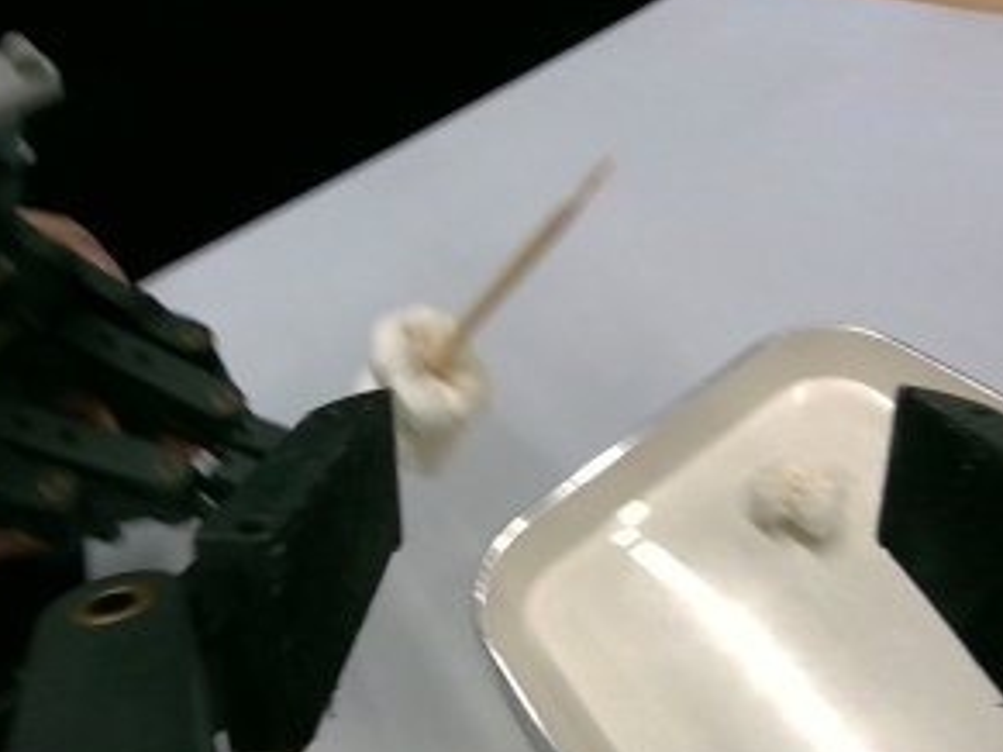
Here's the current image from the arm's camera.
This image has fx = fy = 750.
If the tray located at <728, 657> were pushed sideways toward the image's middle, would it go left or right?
Left
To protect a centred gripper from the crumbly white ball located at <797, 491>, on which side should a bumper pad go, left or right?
Right
